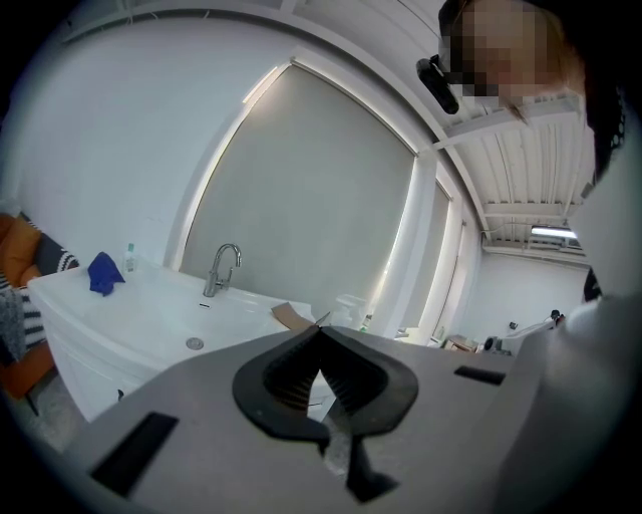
Between the surface at (370, 157) and the surface at (273, 234), what's closest to the camera?
Answer: surface at (273, 234)
How long would a straight line from the surface at (273, 234) to the surface at (184, 260) be, in m? Leave out the unit.
Answer: 0.551
distance camera the surface at (389, 235)
(Unit: m) Leave out the unit.
Answer: 1.344
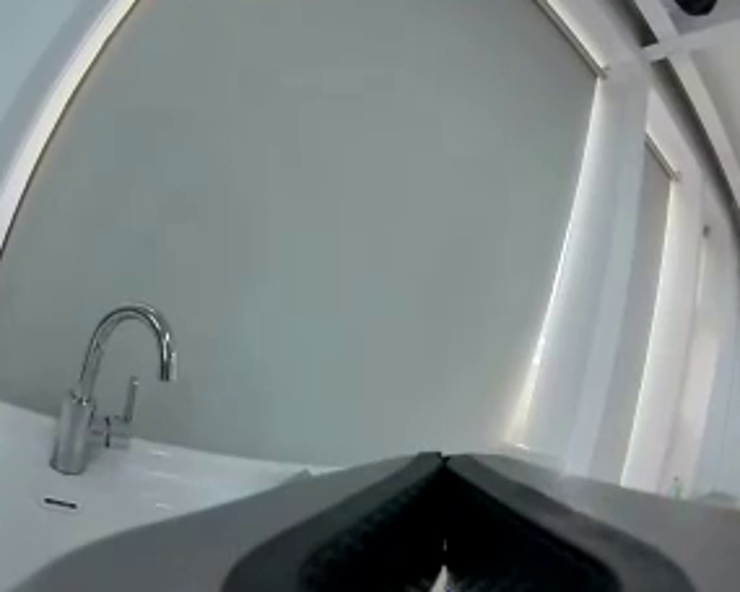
Between the surface at (663, 167) and the surface at (455, 45), what's closest to the camera?
Answer: surface at (455, 45)
How long would a straight line from the surface at (575, 382) to the surface at (663, 167) be, in m? Leave out the unit.
Answer: 1.745
distance camera the surface at (408, 310)
(Unit: m) Leave out the unit.
Answer: 1.067
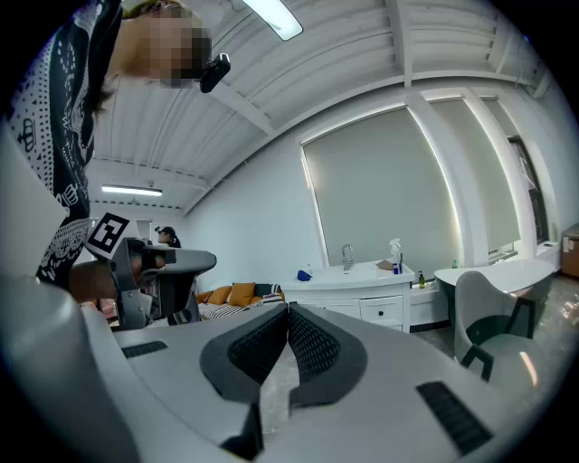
Between the surface at (321, 125) and the surface at (239, 338), what's closest to the camera?
Answer: surface at (239, 338)
How long would a straight line from the surface at (283, 259) to the surface at (232, 210) be, in m? Leave out the unit.
Answer: 1.386
distance camera the surface at (249, 139)
(Unit: m) Leave out the unit.
Answer: 1.889
